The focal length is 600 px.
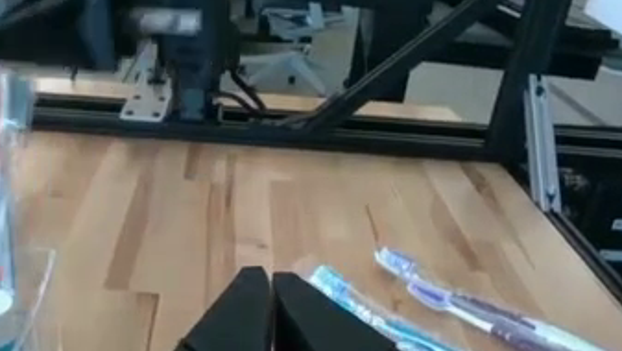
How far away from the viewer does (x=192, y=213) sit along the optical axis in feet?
1.781

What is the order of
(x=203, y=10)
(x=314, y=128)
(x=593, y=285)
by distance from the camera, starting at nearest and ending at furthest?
(x=203, y=10), (x=593, y=285), (x=314, y=128)

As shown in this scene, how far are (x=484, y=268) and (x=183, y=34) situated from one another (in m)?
0.339

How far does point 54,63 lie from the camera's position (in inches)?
11.83

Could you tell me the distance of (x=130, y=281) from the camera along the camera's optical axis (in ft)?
1.446

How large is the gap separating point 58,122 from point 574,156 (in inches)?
23.62

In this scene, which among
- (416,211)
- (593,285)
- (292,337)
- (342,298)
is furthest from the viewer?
(416,211)

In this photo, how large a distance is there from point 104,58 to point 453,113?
60.8 cm

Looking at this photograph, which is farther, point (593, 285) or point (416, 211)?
point (416, 211)

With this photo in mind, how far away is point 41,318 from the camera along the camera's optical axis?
1.273ft

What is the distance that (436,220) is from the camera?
0.593 metres

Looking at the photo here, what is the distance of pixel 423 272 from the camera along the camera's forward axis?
51.1cm

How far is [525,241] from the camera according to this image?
584 millimetres

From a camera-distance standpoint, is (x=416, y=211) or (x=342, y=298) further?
(x=416, y=211)

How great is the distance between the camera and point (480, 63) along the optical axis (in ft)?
3.369

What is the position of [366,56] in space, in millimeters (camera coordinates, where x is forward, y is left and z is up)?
(1119, -94, 215)

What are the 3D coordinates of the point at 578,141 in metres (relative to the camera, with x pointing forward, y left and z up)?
(0.776, -0.315, 0.040)

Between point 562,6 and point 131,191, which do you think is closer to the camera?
point 131,191

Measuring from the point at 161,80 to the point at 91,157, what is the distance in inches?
7.54

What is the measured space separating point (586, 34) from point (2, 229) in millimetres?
973

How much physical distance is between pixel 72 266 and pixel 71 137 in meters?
0.247

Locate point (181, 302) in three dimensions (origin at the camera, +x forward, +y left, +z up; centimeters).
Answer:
(42.9, 9.6, -9.3)

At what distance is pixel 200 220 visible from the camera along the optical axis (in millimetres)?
531
